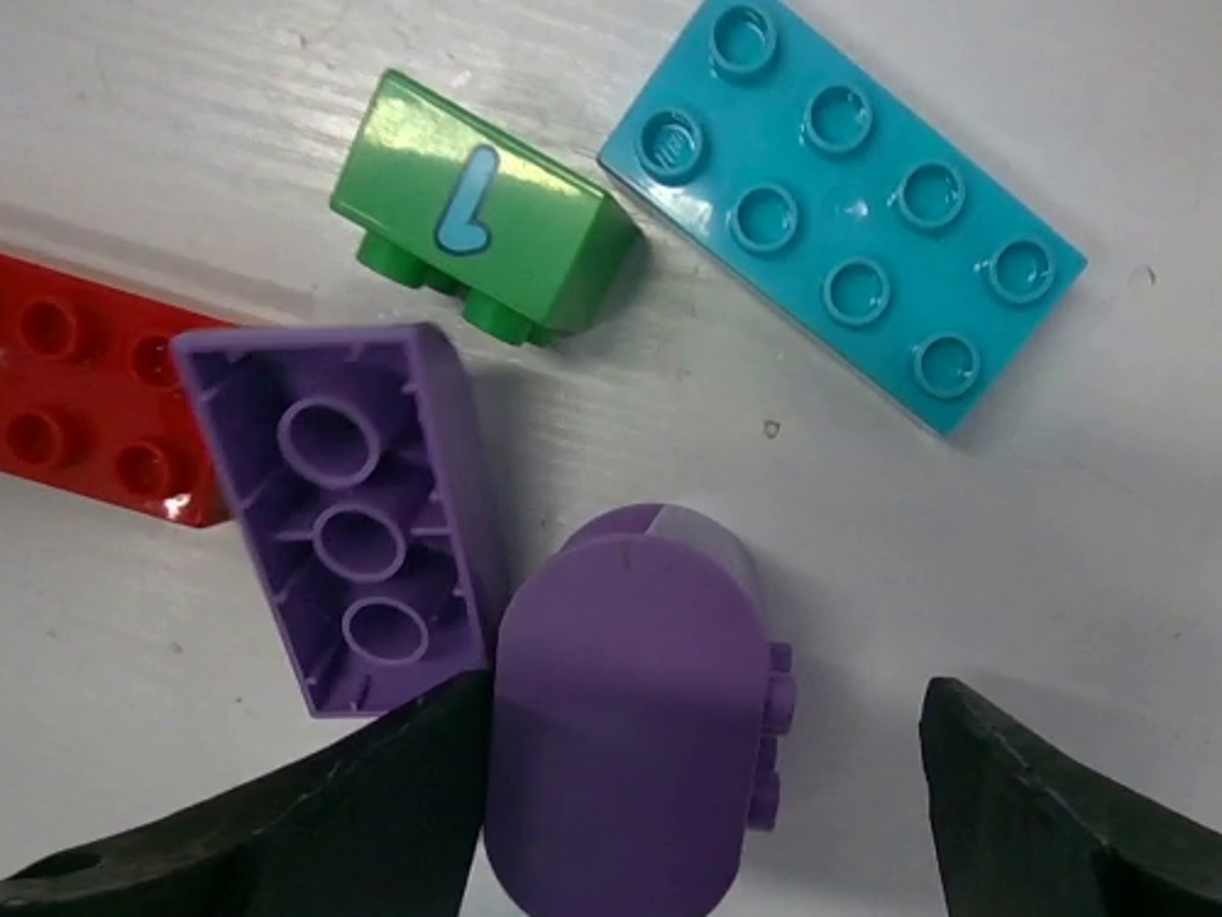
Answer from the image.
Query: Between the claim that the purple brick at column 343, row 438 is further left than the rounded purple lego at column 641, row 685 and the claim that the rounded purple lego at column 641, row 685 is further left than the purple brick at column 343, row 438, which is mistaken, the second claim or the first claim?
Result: the second claim
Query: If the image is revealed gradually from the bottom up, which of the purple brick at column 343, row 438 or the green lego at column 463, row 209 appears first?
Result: the purple brick
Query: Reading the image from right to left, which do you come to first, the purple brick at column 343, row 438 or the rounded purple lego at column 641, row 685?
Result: the rounded purple lego
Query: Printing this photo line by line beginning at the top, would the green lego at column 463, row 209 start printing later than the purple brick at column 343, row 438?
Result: no
